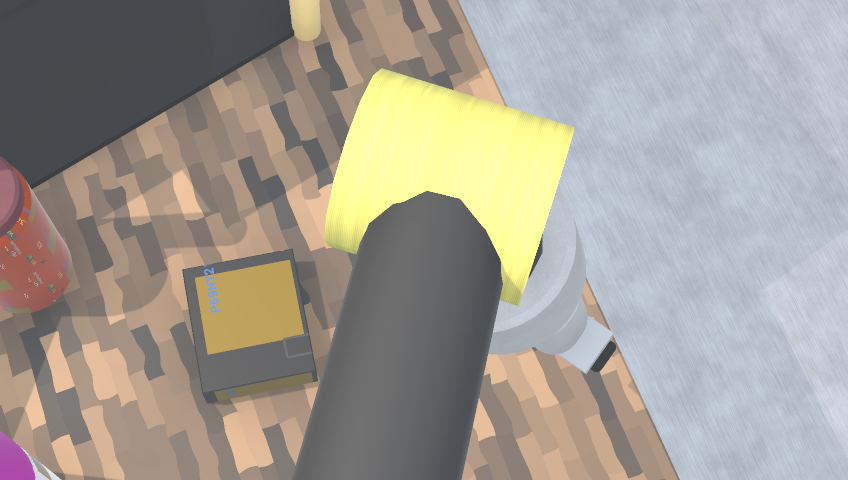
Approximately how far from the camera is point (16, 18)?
0.918 metres

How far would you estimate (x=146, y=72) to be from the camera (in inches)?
35.72

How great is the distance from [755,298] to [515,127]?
4.107 feet

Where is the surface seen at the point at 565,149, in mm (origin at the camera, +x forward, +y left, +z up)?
(420, -46, 29)

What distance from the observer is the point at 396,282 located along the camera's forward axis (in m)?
0.397

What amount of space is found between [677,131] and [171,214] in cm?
96.0

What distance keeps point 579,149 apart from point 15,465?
3.635 ft

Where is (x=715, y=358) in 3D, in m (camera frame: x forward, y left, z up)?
(1.582, -0.355, -0.144)

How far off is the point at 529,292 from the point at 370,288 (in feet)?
0.386

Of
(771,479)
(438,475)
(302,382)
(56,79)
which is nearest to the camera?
(438,475)

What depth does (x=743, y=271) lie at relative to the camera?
1623mm

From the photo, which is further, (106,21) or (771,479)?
(771,479)

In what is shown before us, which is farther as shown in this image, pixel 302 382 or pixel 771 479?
pixel 771 479

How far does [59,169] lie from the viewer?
88.1 centimetres

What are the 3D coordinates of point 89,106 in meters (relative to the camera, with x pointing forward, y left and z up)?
(0.896, 0.231, 0.092)

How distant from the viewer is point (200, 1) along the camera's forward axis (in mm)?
929

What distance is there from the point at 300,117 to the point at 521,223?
0.515 m

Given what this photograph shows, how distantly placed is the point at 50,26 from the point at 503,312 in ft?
1.770

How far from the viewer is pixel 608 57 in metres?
1.722

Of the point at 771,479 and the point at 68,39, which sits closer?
the point at 68,39

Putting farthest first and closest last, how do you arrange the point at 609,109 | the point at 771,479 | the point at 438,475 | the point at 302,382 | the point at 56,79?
the point at 609,109, the point at 771,479, the point at 56,79, the point at 302,382, the point at 438,475

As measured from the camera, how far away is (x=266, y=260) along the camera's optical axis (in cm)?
84.1

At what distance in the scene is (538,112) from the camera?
66.52 inches
